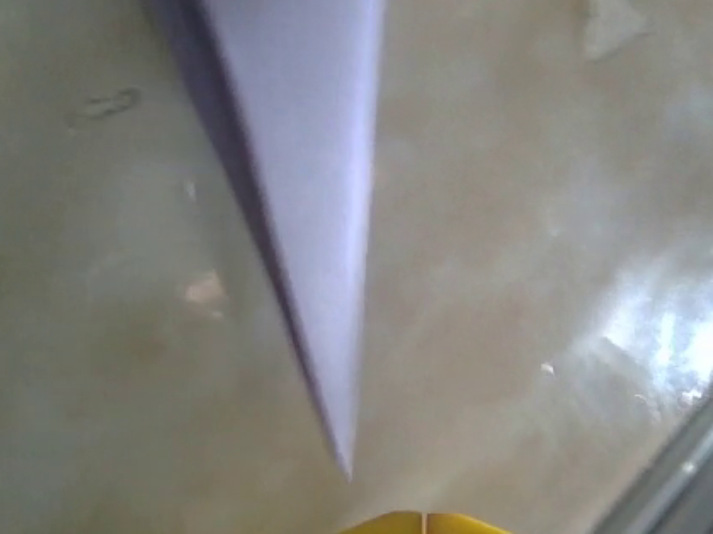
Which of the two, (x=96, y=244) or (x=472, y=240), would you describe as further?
(x=472, y=240)

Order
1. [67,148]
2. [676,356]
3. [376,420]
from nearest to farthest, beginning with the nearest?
[67,148] < [376,420] < [676,356]

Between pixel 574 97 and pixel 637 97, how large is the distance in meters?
0.018

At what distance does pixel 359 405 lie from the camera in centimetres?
9.7

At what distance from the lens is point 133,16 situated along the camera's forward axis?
0.226 ft

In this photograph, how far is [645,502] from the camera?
0.506ft

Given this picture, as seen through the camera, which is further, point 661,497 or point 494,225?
point 661,497

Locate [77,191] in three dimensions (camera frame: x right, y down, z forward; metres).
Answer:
(-0.028, -0.007, 0.070)

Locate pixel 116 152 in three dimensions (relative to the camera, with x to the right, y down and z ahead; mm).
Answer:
(-24, -12, 71)

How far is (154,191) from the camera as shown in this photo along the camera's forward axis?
0.242ft

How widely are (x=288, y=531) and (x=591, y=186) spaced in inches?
2.97

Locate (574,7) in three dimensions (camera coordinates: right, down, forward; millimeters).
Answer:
(34, -40, 102)

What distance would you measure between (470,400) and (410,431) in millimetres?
13

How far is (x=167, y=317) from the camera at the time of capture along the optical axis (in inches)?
3.07

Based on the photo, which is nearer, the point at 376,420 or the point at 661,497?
the point at 376,420

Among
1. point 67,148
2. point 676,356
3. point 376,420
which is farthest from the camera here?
point 676,356

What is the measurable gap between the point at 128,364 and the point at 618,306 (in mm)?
93

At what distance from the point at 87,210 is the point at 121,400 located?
22 millimetres

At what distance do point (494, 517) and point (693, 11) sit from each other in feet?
0.331

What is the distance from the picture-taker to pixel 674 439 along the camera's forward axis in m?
0.156

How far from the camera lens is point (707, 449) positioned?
0.168 metres

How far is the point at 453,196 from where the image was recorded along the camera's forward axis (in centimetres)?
9.8

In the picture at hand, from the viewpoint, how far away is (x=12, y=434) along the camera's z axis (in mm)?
71
